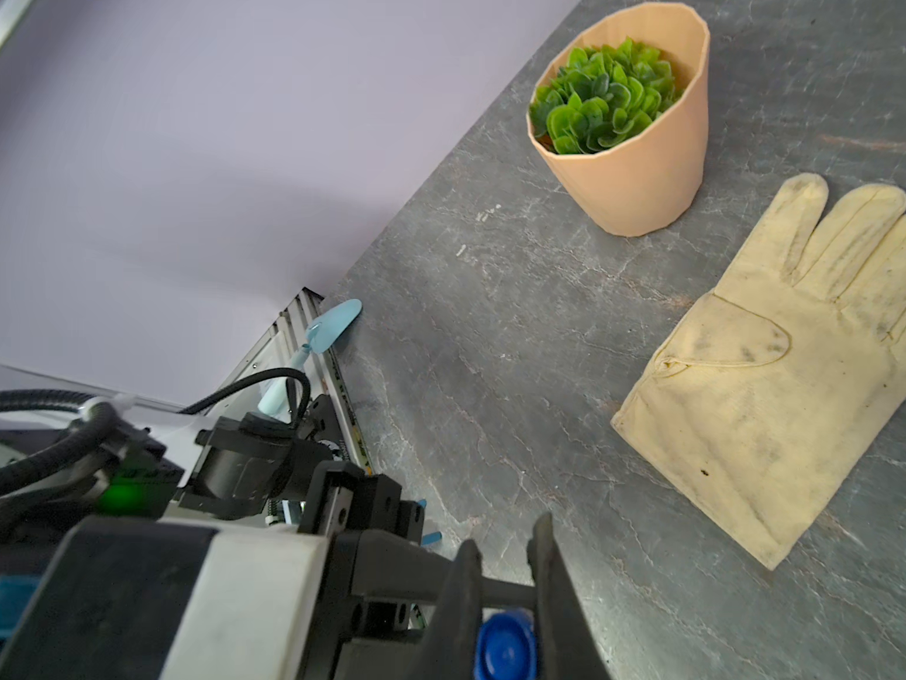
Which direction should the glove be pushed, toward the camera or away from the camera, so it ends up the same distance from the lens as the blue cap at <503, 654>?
Toward the camera.
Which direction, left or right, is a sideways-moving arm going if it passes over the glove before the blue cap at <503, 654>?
Left.
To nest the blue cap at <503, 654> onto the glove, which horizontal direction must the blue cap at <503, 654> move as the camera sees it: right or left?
Right.
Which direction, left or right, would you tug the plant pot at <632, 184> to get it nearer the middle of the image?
Left.
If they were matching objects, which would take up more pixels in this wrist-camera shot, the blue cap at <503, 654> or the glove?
The blue cap.
